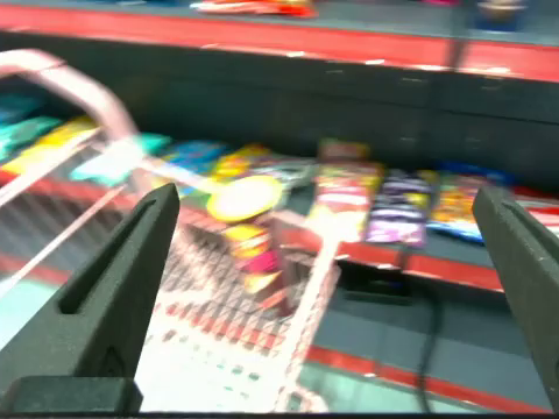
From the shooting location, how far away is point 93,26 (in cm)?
64.8

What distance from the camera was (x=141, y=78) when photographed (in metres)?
1.020

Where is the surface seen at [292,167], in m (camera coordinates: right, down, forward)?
(0.037, -0.105, 0.948)

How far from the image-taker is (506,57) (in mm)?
455

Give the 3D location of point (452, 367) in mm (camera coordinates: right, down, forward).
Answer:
(460, 418, 969)

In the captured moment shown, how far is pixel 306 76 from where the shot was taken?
87.5cm

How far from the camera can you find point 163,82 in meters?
1.006

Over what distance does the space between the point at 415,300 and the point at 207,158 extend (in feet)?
2.362

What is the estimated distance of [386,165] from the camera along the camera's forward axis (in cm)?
95.1

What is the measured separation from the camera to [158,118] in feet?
3.565

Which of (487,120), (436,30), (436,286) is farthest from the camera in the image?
(436,286)

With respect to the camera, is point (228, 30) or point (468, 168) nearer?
point (228, 30)

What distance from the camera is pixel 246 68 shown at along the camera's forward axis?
0.908 m

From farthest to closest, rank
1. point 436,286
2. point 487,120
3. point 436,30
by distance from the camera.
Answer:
1. point 436,286
2. point 487,120
3. point 436,30

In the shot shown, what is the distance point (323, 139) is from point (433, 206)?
1.084ft

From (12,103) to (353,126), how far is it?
1.045 meters

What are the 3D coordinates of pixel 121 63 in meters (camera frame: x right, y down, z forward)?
(-0.403, -0.376, 1.007)

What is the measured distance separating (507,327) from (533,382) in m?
0.151

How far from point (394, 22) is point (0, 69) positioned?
586 mm

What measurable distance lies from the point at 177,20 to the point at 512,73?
0.480 metres

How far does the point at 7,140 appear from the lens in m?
1.045

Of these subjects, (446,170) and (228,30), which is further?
(446,170)

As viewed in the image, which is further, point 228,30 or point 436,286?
point 436,286
